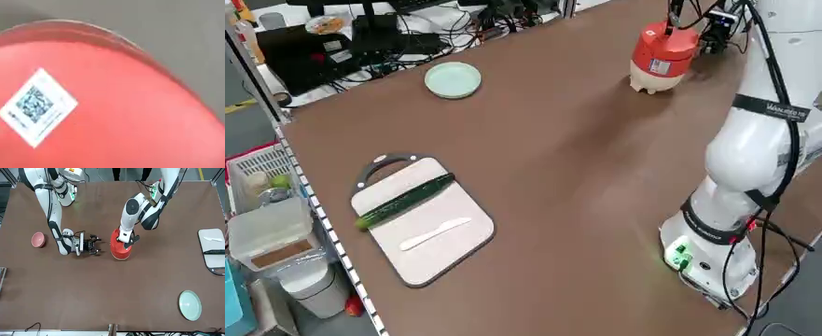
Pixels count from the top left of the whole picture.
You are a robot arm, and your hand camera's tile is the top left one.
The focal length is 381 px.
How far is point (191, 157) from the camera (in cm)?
15.0
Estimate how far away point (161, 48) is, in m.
0.328
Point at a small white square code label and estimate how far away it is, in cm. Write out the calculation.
Location: (37, 105)
Edges: (16, 131), (59, 85)
Size in the image = √((59 - 16)² + (131 - 85)²) = 63 px
Physical size ≈ 2.5 cm
Depth = focal length × physical size / size in the image = 381 × 2.5 / 63 = 15.1 cm
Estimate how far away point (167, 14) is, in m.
0.322
